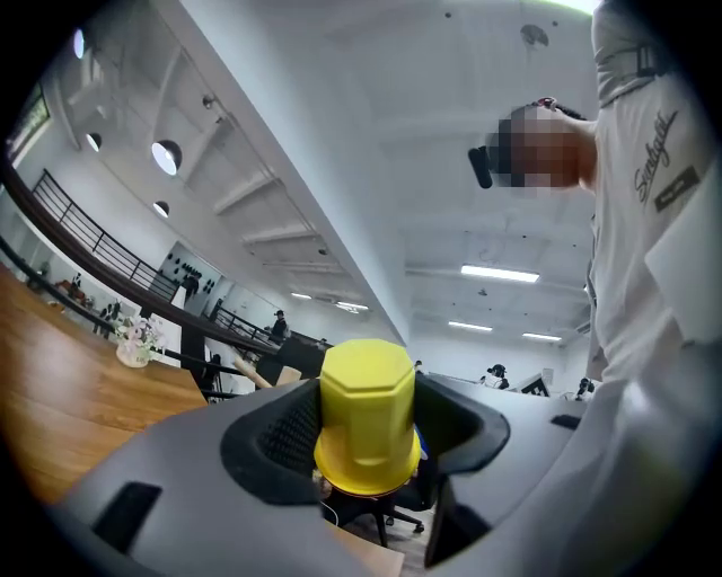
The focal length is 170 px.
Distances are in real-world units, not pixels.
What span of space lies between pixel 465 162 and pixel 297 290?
279.48 inches

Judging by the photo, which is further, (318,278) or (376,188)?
(318,278)

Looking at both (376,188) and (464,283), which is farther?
(464,283)

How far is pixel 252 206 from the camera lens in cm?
389.3

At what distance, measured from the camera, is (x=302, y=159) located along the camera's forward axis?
1077 millimetres

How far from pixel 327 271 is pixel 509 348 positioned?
678.9 centimetres

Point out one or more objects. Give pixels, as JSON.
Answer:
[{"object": "yellow cup", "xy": [367, 418]}]

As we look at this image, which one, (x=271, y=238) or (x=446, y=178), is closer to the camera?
(x=446, y=178)

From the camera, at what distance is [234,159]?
258.5 cm

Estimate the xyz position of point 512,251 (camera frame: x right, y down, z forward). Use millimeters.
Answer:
(2880, -752, 2611)

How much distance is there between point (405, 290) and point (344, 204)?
3185 mm

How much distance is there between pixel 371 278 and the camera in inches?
96.60

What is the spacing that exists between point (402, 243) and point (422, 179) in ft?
4.880

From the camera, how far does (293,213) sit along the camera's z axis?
12.357ft

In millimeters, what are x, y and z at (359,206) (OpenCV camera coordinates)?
(-48, -1022, 1936)

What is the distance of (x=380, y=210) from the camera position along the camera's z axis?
2.476 metres

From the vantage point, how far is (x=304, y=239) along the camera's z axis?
4.355 m

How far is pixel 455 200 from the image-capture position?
229.6 centimetres
